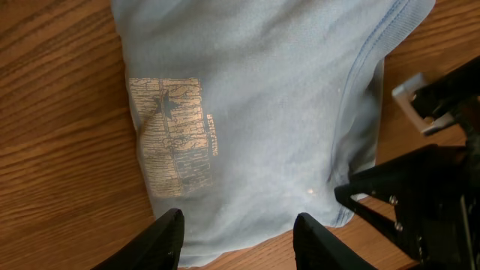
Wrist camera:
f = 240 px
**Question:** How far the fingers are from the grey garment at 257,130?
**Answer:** Close to 0.107 meters.

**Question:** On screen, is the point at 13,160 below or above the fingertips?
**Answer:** In the image, the point at 13,160 is above the fingertips.

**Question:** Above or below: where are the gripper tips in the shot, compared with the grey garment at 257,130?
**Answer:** In the shot, the gripper tips are below the grey garment at 257,130.

